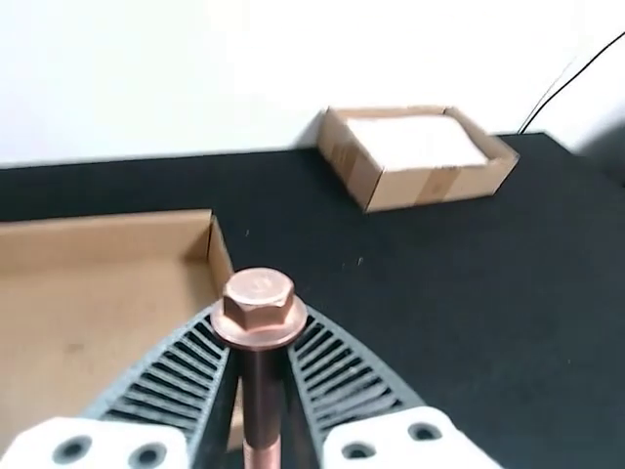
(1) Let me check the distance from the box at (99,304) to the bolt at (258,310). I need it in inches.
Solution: 10.4 inches.
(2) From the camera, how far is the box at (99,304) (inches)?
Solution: 12.8 inches.
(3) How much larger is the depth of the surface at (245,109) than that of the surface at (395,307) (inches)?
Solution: 3.7 inches.
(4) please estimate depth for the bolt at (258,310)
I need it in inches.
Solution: 4.1 inches.
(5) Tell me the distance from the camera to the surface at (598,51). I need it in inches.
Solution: 24.8 inches.
